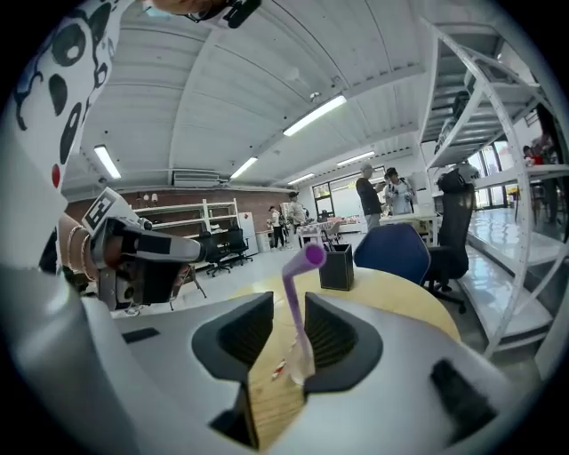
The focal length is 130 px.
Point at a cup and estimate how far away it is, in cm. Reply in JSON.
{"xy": [336, 267], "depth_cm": 35.8}
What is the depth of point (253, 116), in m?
2.062
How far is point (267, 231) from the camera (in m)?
5.584
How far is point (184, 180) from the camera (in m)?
3.273
